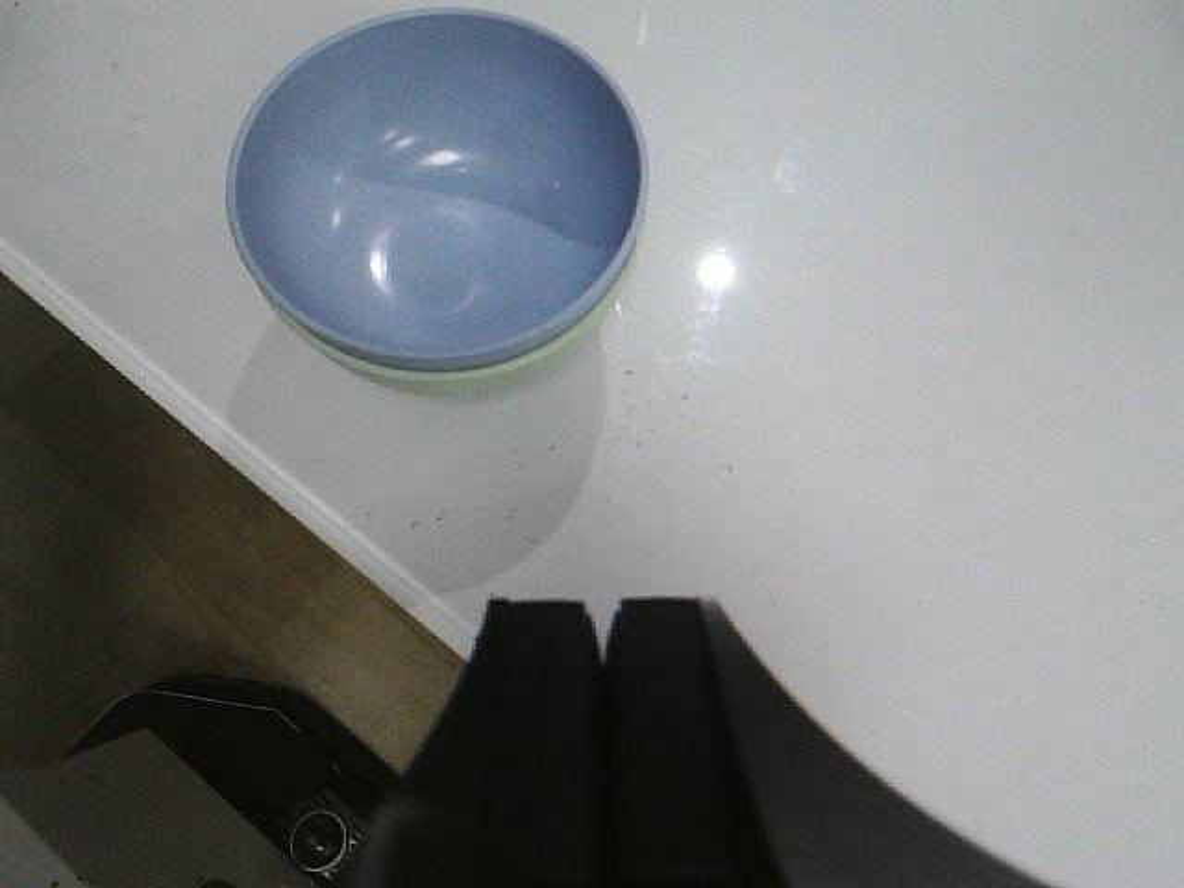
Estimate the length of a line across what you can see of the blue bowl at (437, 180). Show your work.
Physical size ≈ 13.2 cm
Opposite edges: (228, 191), (642, 191)
Size in pixels = 642 − 228 = 414 px
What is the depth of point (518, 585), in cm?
31.4
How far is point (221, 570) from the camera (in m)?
1.112
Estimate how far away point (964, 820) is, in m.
0.290
